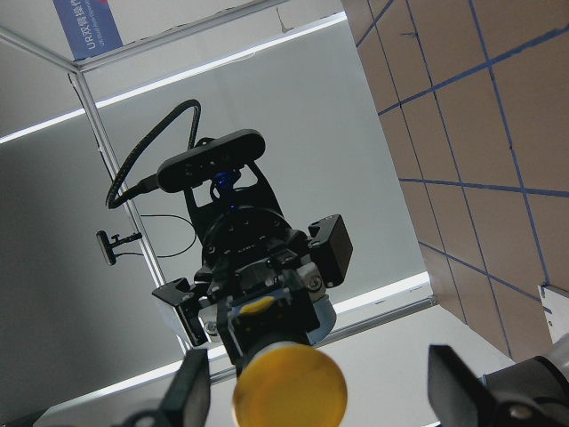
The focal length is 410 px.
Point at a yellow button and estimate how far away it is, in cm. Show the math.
Location: (291, 387)
Edges: (236, 385), (345, 385)
Size in pixels = 345 - 236 = 109 px
Real size ~ 3.4 cm
Distance = focal length * real size / size in pixels = 410 * 3.4 / 109 = 12.8 cm
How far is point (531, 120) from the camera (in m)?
0.673
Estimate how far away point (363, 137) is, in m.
2.434
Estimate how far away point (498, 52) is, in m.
0.692
